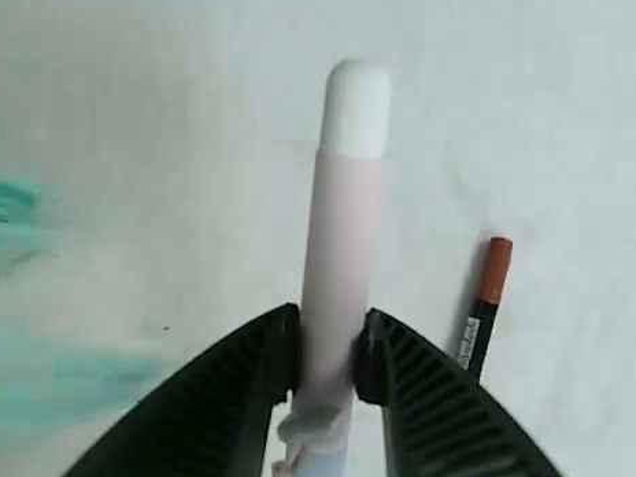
1. Please give distance of the spot at pixel x=416, y=354 from the pen near x=347, y=229. In millimeters, please.
28 mm
2. Please compute the straight-line distance between the spot at pixel x=126, y=44 and the spot at pixel x=455, y=428. In millimeters, please.
184 mm
3. depth from camera for the pen near x=347, y=229
In millimeters, please.
123 mm
